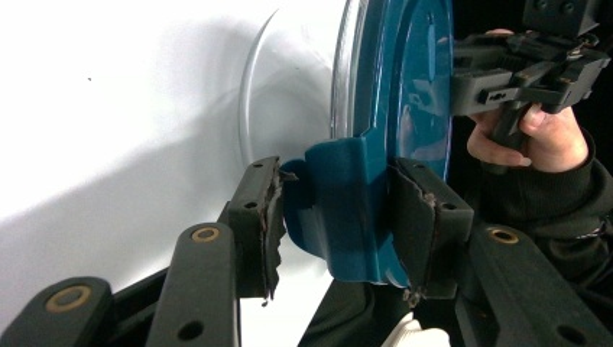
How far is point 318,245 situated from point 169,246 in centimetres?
5.9

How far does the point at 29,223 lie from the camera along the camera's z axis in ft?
0.306

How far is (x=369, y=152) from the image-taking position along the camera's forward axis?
0.090 m

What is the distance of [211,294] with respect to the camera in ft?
0.173

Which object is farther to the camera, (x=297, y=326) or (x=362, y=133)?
(x=297, y=326)

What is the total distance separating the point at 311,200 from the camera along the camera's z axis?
10.4 cm

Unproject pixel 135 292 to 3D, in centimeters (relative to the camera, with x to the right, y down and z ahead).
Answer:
(-3.5, 2.4, 6.3)

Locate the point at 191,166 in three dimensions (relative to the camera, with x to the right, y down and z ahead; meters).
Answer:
(-0.051, -0.003, 0.139)

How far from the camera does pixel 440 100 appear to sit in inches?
6.81

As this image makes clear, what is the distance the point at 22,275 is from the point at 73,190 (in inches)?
1.10

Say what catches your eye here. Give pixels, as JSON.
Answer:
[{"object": "glossy lid", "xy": [408, 87]}]

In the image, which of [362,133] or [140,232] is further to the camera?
[140,232]

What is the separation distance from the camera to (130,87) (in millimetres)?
127

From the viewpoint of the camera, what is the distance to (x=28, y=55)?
10.3 centimetres

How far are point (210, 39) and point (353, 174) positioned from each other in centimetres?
12.0

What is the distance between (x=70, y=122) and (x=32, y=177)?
0.022 metres

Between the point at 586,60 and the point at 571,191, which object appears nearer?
the point at 586,60

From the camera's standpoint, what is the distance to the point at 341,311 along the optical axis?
267 millimetres
